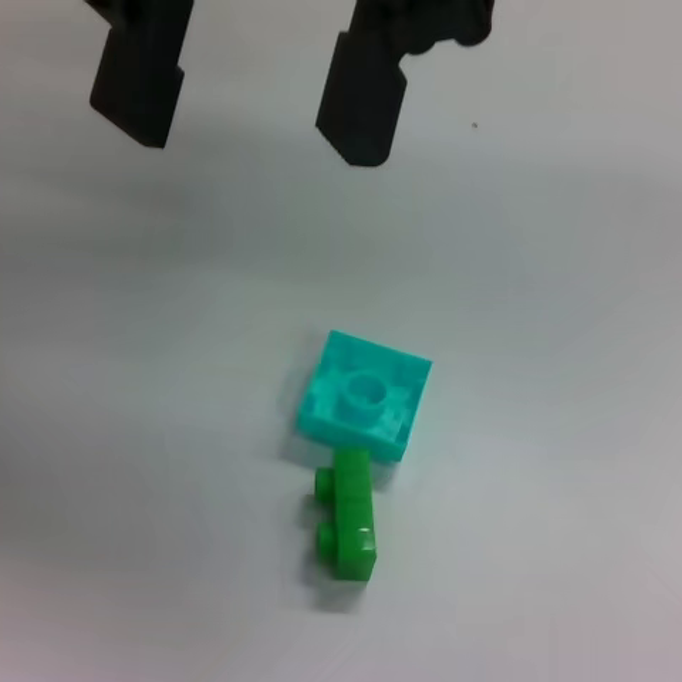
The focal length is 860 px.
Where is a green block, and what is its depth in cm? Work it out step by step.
Pixel: (347, 539)
Edge pixels: (343, 449), (347, 578)
Span in the image = √((347 - 343)² + (578 - 449)²) = 129 px
True span ≈ 3.3 cm
Depth = focal length × true span / span in the image = 860 × 3.3 / 129 = 22.0 cm
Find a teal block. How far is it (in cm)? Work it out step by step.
Pixel: (365, 390)
Edge pixels: (311, 381), (415, 414)
Span in the image = √((415 - 311)² + (414 - 381)²) = 109 px
True span ≈ 3.1 cm
Depth = focal length × true span / span in the image = 860 × 3.1 / 109 = 24.5 cm
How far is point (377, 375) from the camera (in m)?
0.249
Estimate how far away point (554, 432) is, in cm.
25.3
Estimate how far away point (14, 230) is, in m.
0.287
